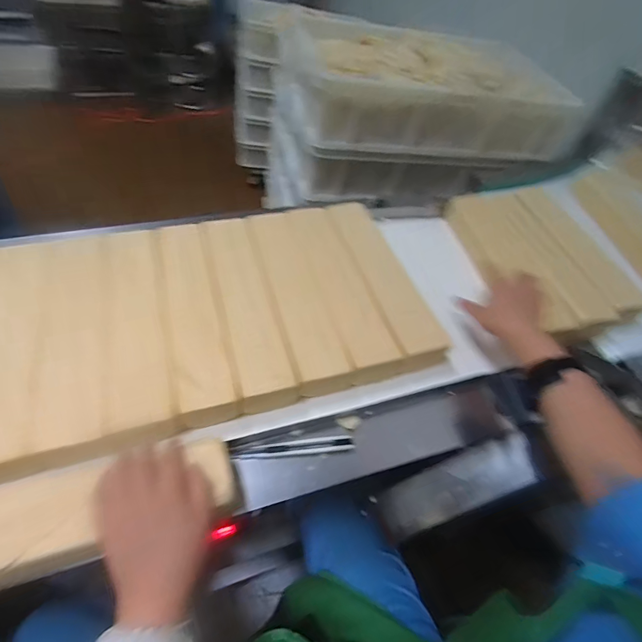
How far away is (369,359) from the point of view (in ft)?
1.815

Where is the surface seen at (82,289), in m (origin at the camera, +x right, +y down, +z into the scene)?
(-0.338, -0.044, 0.565)

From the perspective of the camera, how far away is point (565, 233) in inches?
27.92

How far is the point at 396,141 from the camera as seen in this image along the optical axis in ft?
2.827

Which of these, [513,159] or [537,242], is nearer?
[537,242]

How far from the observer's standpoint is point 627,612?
254 millimetres

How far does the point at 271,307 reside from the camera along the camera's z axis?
1.939 feet

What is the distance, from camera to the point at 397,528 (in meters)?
0.655

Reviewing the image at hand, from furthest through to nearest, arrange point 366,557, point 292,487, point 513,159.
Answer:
point 513,159
point 366,557
point 292,487

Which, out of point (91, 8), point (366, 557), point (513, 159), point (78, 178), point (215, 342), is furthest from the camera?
point (91, 8)

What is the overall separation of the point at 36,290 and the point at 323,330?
1.327 feet

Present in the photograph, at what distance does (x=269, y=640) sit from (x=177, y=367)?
12.88 inches

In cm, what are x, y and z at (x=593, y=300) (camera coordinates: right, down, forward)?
(44.1, -3.4, 64.4)

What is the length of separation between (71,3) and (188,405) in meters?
2.584

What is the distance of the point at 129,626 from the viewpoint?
1.069 feet

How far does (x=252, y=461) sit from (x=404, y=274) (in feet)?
1.191

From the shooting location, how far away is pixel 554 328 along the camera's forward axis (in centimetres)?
62.0

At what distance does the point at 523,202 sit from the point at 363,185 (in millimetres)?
345

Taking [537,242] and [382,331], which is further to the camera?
[537,242]

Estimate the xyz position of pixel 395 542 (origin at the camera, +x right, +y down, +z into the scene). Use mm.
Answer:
(122, 363, 654)

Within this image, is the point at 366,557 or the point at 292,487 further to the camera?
the point at 366,557

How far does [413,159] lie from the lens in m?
0.886

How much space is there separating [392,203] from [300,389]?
0.605 meters
